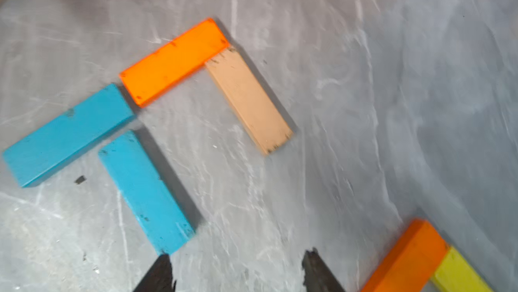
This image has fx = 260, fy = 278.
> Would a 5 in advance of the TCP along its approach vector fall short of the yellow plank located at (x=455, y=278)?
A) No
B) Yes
A) No
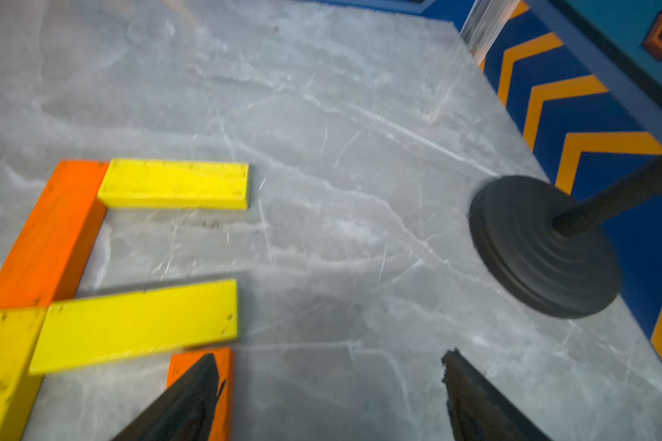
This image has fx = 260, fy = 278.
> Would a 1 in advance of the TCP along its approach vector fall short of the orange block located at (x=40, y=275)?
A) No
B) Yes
B) Yes
